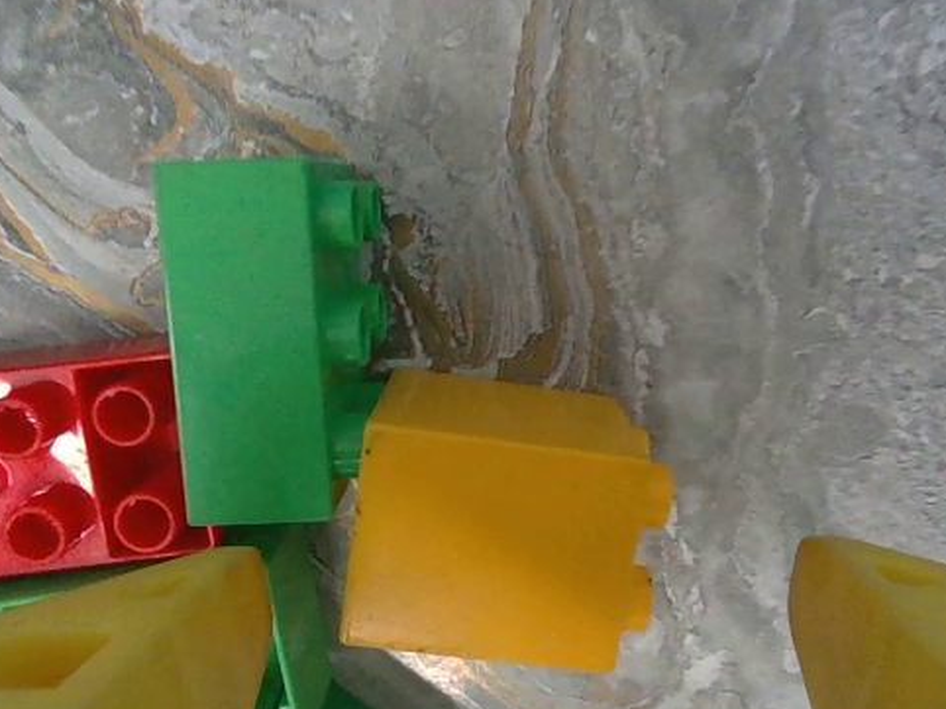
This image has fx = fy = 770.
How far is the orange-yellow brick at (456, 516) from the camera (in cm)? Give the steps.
Physical span ≈ 3.8 cm
Edge pixels: (356, 504), (640, 538)
Span in the image = √((640 - 356)² + (538 - 504)²) = 286 px
Distance = focal length × physical span / span in the image = 770 × 3.8 / 286 = 10.2 cm
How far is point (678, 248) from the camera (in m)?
0.130
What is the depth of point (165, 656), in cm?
6.9
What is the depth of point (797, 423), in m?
0.135
